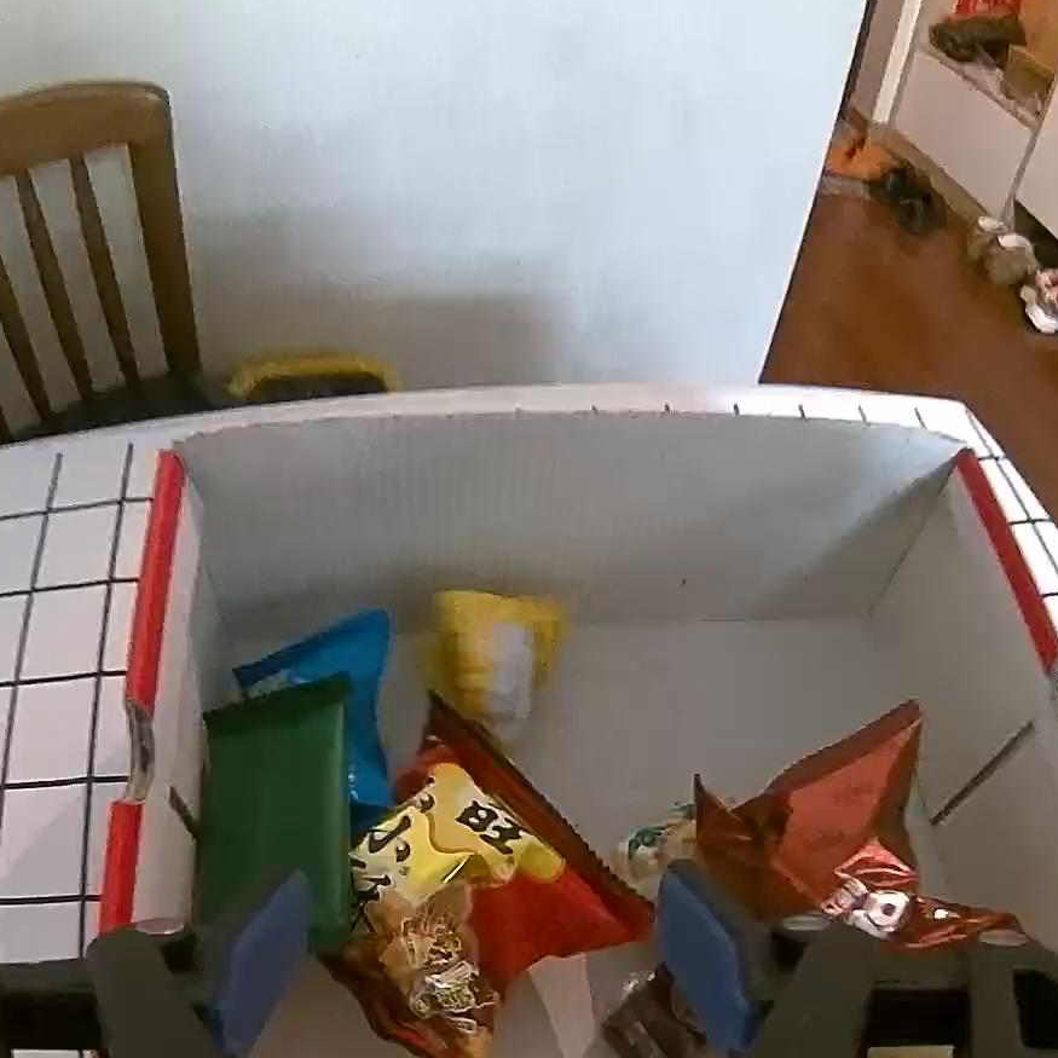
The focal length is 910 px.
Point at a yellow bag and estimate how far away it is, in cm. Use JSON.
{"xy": [495, 646], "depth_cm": 31.1}
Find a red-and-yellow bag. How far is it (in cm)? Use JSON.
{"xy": [483, 876], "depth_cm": 24.5}
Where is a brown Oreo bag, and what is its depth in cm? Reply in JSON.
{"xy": [845, 839], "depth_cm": 22.9}
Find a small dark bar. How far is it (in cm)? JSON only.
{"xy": [646, 1039], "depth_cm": 25.0}
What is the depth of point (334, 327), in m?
1.10
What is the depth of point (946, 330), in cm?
180.2
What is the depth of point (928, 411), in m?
0.45
